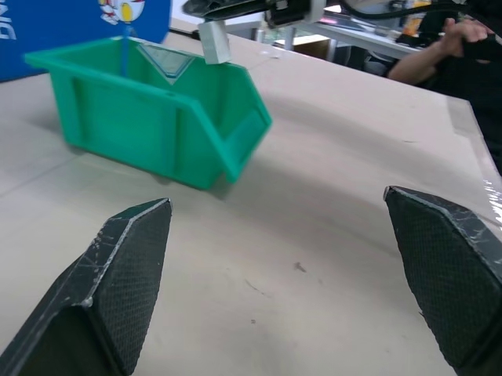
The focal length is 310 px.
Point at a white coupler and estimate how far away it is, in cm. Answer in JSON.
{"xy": [214, 41], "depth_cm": 26.4}
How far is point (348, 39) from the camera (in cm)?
102.5
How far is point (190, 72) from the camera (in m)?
0.300
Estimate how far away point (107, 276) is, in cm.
6.0
